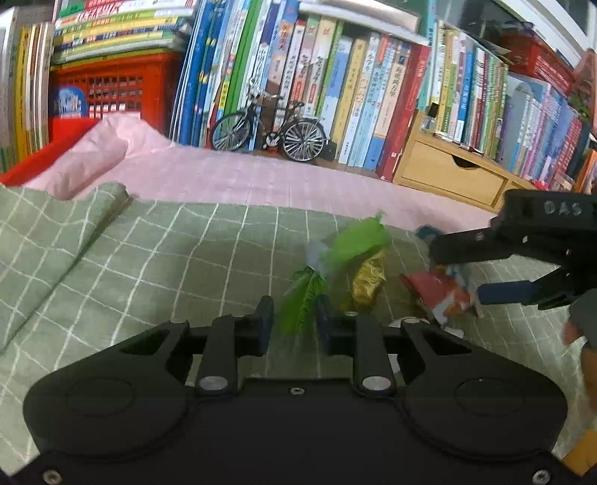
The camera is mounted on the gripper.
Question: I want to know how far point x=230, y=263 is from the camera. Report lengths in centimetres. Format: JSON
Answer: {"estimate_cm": 20}

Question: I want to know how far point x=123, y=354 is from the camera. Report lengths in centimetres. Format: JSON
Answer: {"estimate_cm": 6}

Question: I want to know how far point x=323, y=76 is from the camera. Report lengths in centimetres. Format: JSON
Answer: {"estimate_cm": 37}

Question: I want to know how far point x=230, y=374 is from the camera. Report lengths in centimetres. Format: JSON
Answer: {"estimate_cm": 6}

